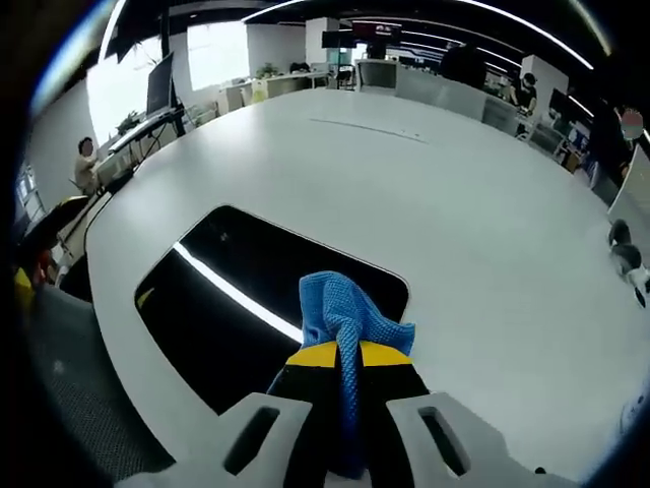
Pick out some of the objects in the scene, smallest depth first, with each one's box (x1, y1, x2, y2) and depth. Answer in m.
1. black glossy tablet: [135, 206, 408, 414], 0.144 m
2. green potted plant: [256, 63, 279, 79], 3.057 m

